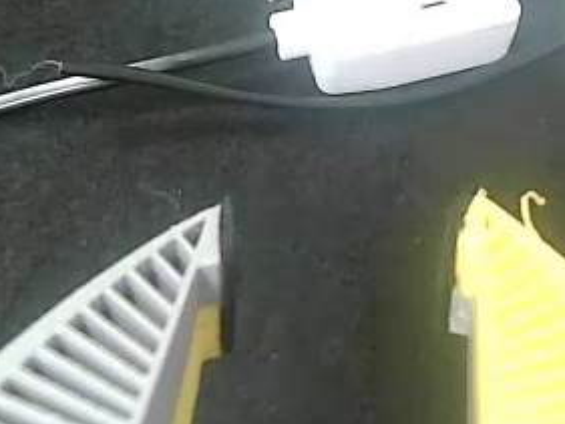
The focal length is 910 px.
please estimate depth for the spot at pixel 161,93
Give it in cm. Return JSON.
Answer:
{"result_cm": 21.3}
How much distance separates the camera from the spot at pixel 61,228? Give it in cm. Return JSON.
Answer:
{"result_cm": 19.7}
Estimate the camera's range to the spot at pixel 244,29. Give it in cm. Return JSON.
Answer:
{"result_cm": 22.2}
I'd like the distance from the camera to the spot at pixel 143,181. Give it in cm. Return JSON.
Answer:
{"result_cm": 20.3}
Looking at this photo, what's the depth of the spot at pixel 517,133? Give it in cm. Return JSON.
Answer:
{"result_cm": 21.1}
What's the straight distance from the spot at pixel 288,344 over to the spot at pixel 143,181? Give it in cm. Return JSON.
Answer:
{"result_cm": 4.8}
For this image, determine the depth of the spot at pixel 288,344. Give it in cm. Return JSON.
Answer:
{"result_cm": 18.7}
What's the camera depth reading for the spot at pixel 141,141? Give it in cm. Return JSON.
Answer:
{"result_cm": 20.7}
